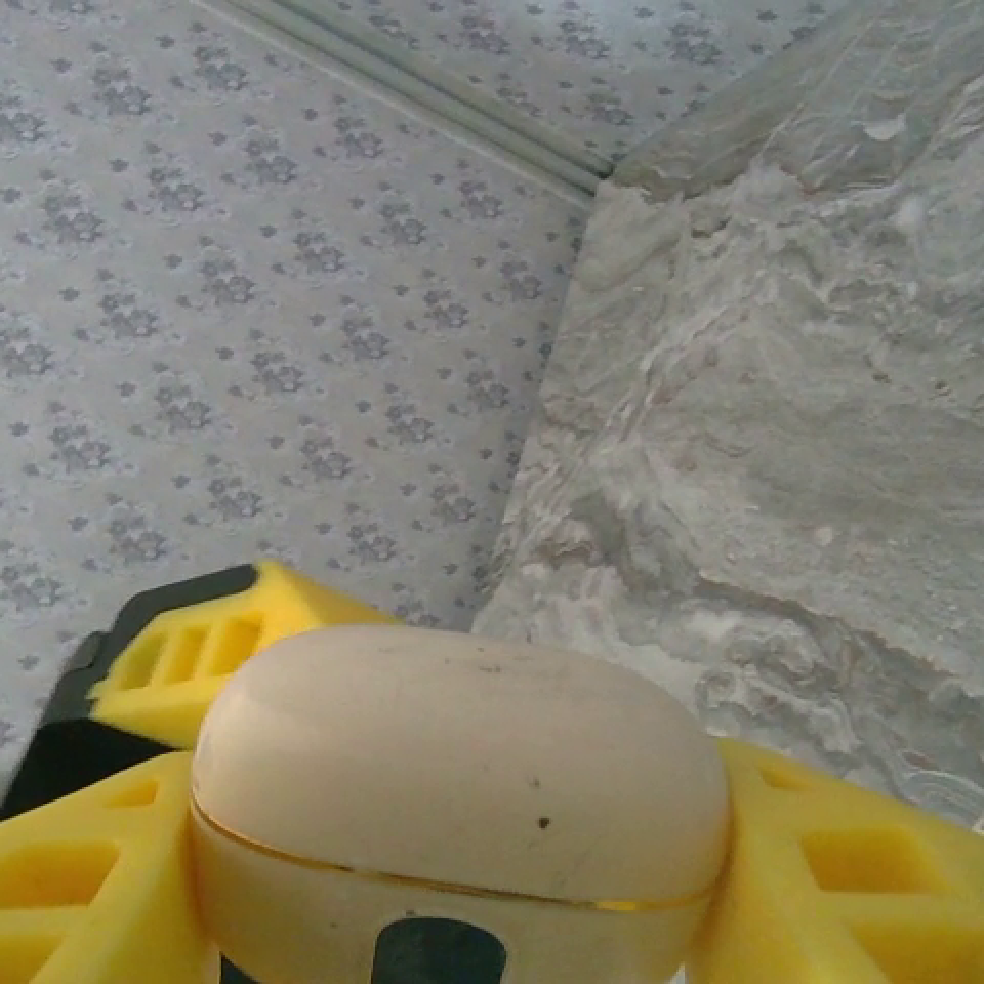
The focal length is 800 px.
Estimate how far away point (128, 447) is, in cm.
66.1
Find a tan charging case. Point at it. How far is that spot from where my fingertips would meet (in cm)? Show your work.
Where the fingertips would meet: pixel (450, 796), depth ≈ 9.3 cm
Tan charging case: pixel (431, 808), depth ≈ 6.7 cm
Forward = object depth - fingertip depth = 6.7 - 9.3 = -2.6 cm
Right of the fingertips ≈ -0.2 cm
Down from the fingertips ≈ -0.9 cm
Total distance = √(forward² + right² + down²) = √((-2.6)² + (-0.2)² + (-0.9)²) = 2.8 cm
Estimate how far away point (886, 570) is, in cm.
35.3
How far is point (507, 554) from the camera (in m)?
0.70
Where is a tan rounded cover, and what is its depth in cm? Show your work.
Location: (386, 749)
Edges: (205, 723), (726, 798)
Span in pixels = √((726 - 205)² + (798 - 723)²) = 526 px
Actual span ≈ 4.9 cm
Depth = focal length · actual span / span in pixels = 800 · 4.9 / 526 = 7.5 cm
